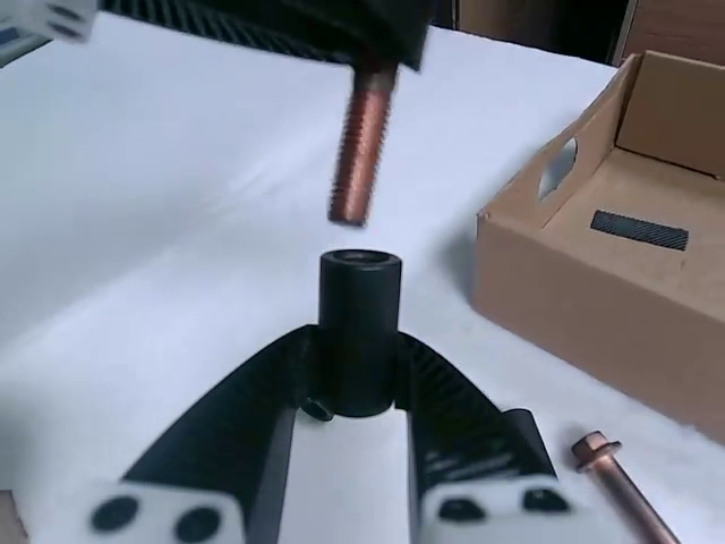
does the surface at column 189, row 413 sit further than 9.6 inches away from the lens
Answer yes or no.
no
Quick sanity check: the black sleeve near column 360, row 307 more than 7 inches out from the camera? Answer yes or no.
no
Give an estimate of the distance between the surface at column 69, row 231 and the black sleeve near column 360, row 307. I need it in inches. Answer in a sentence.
It's about 11.7 inches.
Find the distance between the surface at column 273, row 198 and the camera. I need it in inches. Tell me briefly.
14.0 inches.
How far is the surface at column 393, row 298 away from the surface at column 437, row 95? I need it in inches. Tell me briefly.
Close to 13.9 inches.
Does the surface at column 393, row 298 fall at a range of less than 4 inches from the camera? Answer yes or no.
no
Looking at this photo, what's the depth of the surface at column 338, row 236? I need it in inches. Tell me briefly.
12.8 inches, roughly.
